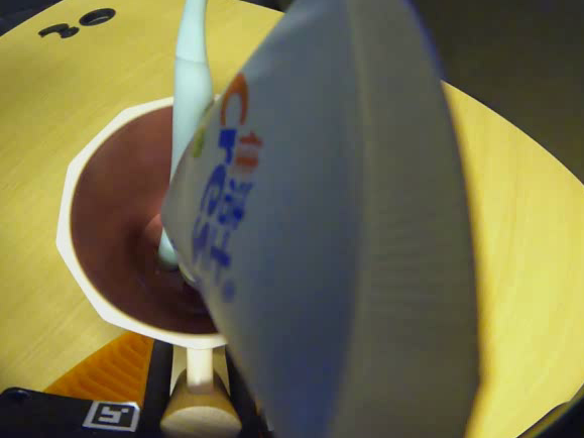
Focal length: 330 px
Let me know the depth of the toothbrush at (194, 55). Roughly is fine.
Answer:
That's 3 in.
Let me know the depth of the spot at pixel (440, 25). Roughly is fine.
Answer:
That's 10 in.
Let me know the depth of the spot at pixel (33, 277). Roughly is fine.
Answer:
That's 7 in.
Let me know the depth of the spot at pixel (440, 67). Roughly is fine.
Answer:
That's 12 in.
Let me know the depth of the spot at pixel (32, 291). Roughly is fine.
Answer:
That's 7 in.
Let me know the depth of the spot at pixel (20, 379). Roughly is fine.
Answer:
That's 6 in.
